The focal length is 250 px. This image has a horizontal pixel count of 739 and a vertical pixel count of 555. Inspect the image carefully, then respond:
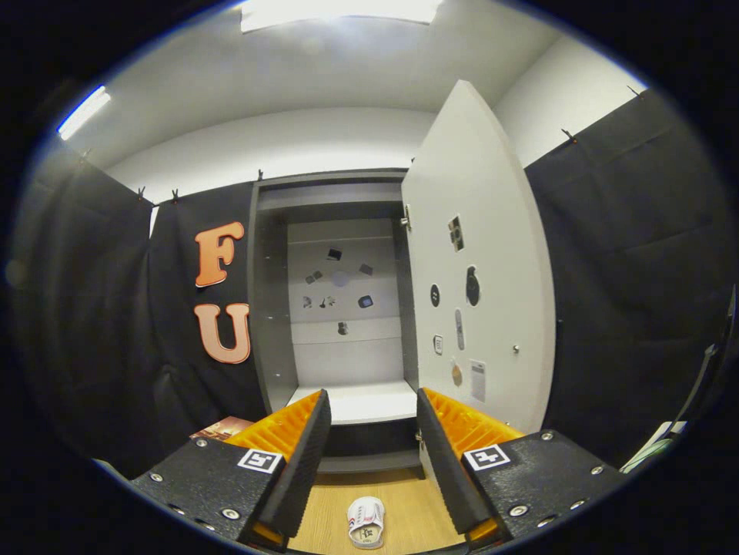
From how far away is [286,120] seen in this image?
1.195 metres

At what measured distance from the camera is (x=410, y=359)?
0.665 meters

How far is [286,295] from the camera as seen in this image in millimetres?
734

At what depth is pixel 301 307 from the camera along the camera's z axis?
76.4cm

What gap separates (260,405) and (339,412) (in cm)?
51.0

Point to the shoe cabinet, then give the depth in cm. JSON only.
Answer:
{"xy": [272, 308], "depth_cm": 57.1}

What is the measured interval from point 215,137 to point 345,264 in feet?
4.395

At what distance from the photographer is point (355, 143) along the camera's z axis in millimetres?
1211

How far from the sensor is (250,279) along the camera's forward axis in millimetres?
463

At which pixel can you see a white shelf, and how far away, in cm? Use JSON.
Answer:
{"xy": [368, 402], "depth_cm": 56.3}

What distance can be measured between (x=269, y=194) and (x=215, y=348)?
718mm

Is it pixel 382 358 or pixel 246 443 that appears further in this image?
pixel 382 358

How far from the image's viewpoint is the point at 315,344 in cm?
74.2

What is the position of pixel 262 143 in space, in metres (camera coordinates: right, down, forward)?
(-0.595, -0.860, 1.130)

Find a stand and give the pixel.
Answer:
(700,376)

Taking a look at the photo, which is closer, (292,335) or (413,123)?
(292,335)

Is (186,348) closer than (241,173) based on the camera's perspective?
Yes

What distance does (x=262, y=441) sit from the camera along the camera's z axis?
0.260 feet

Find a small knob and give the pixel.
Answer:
(516, 349)

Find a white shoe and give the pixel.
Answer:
[366,522]

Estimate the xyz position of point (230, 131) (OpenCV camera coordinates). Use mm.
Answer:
(-867, -1054, 1135)

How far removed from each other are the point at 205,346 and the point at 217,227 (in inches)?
21.71
